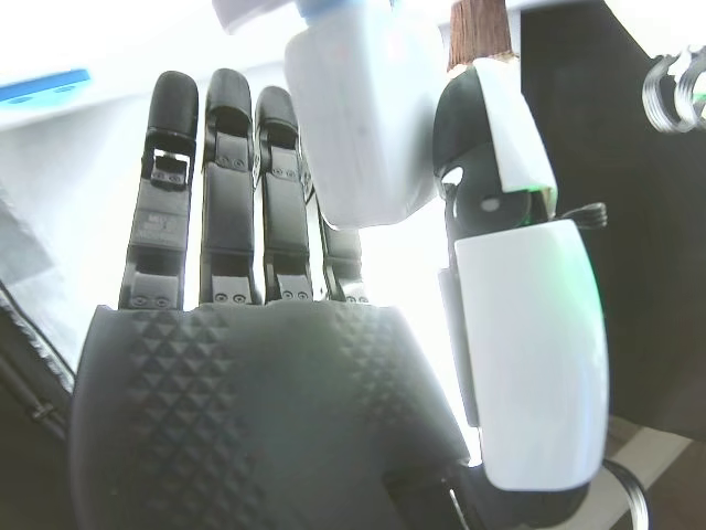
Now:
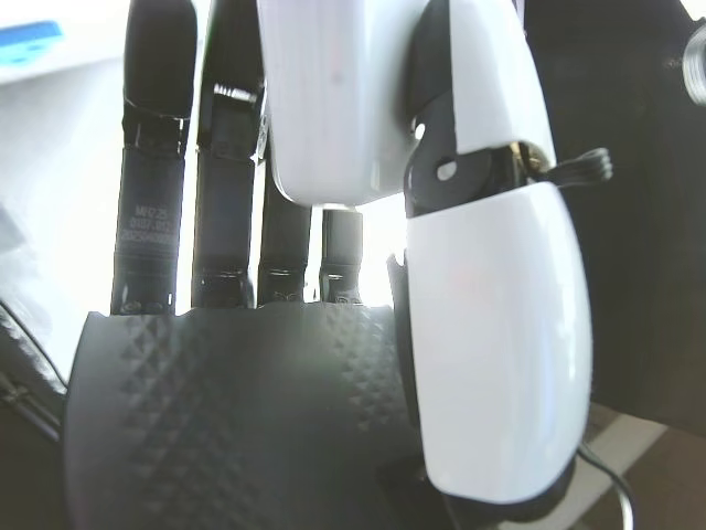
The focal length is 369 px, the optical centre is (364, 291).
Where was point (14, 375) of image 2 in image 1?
[41, 393]
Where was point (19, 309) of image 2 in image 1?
[47, 329]
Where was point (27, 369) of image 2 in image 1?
[53, 386]
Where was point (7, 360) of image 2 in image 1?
[34, 377]
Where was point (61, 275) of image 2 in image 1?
[85, 296]
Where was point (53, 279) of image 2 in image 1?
[78, 300]
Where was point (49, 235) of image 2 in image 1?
[75, 258]
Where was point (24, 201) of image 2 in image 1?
[53, 227]
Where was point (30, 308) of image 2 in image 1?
[57, 328]
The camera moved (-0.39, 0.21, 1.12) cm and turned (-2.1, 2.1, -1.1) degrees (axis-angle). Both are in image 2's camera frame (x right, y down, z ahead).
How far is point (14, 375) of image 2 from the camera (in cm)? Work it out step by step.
Same point in image 1: (41, 393)
Lens distortion: too large to triangulate
Depth by eye ≈ 42.2 cm
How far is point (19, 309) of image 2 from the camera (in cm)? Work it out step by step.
Same point in image 1: (47, 329)
Lens distortion: too large to triangulate
Depth by eye ≈ 36.6 cm
